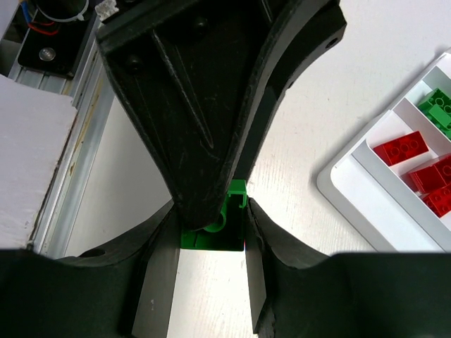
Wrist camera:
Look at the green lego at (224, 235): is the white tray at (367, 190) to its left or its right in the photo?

right

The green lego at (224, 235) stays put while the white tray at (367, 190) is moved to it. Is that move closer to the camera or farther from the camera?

closer

